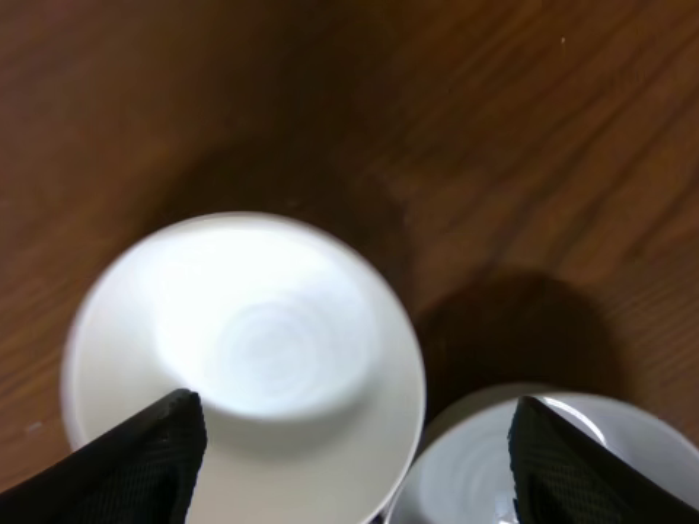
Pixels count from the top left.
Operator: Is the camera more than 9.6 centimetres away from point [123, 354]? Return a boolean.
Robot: True
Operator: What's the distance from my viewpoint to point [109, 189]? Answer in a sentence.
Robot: It's roughly 20.0 centimetres from the lens.
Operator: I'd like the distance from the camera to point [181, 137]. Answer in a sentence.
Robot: It's roughly 19.7 centimetres from the lens.
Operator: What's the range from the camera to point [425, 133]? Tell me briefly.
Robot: About 19.2 centimetres from the camera.
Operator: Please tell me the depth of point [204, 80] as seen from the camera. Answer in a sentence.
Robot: Its depth is about 19.4 centimetres.
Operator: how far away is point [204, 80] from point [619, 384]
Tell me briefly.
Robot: ~21.4 centimetres
